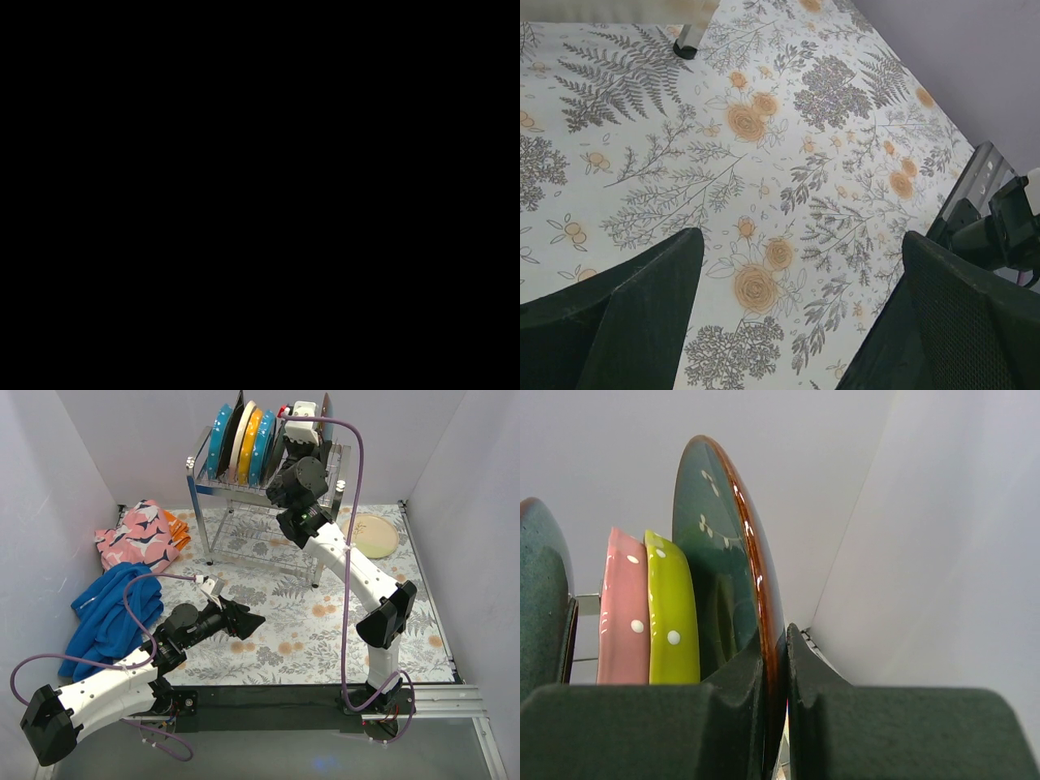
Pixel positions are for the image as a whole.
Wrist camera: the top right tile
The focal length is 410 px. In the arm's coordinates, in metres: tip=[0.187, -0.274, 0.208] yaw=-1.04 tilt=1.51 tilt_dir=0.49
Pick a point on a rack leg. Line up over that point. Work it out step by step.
Rack leg: pixel (694, 1)
Where the gripper would land: (649, 346)
Gap right in the image: about -0.046 m, ignoring height (the point only appears right of the landing spot because of the viewpoint)
Gap up in the image: about 0.263 m
Image right, in the arm's axes = (cos(yaw), sin(yaw)) = (cos(-1.04), sin(-1.04)) = (0.506, -0.862)
Image up, in the arm's axes = (-sin(yaw), cos(yaw)) = (0.862, 0.506)
Move = gap right * image right + gap up * image up = -0.046 * (0.506, -0.862) + 0.263 * (0.862, 0.506) = (0.203, 0.173) m
Goal = tip + move = (0.187, -0.274) + (0.203, 0.173) = (0.390, -0.101) m
Distance to move = sqrt(0.203^2 + 0.173^2) = 0.267 m
Already lined up (within 0.02 m)? 0.267 >= 0.02, so no
